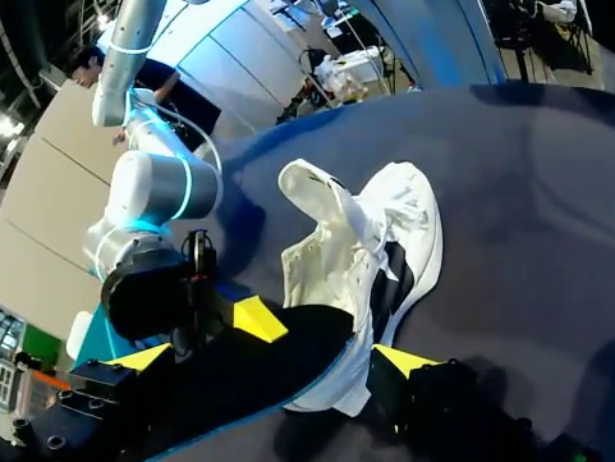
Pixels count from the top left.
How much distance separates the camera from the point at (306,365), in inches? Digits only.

6.1

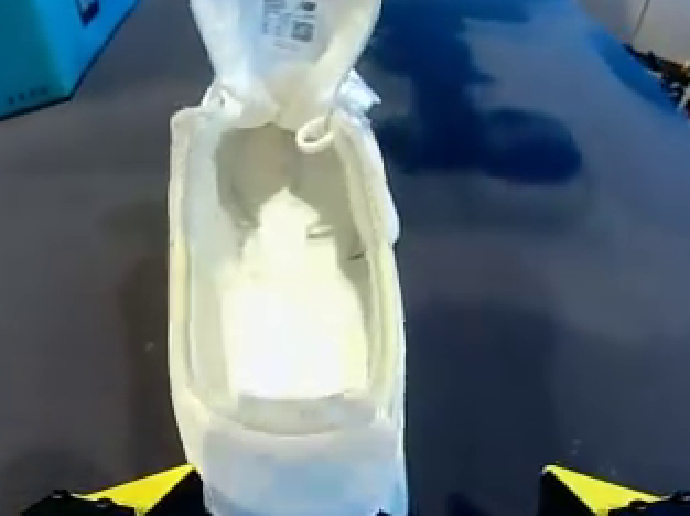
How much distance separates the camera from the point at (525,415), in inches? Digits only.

8.1

